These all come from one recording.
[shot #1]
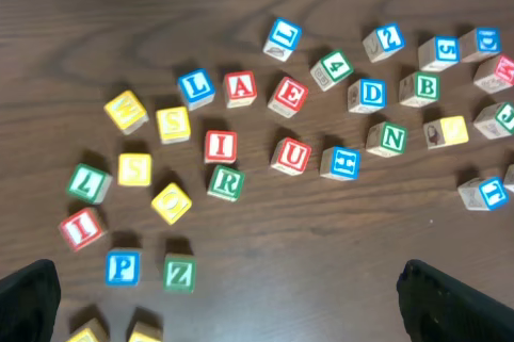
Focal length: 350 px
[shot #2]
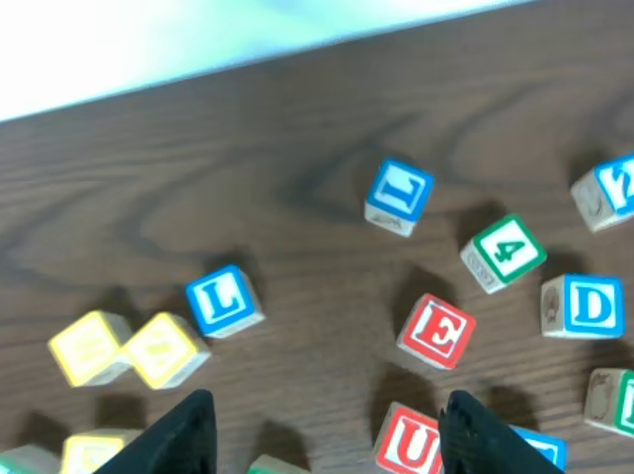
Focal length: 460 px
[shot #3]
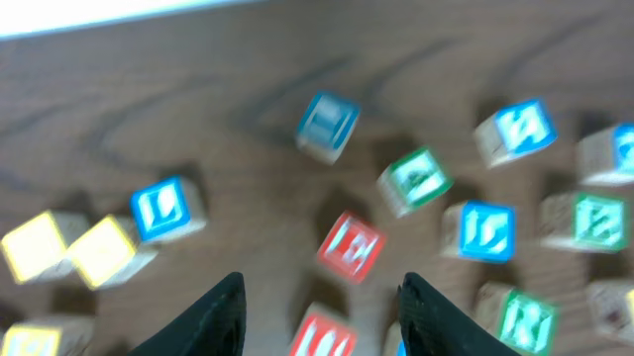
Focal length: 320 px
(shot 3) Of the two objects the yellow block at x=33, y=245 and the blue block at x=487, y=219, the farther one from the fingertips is the yellow block.
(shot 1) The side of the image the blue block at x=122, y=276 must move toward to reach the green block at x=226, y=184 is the right.
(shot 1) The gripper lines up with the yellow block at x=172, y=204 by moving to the left.
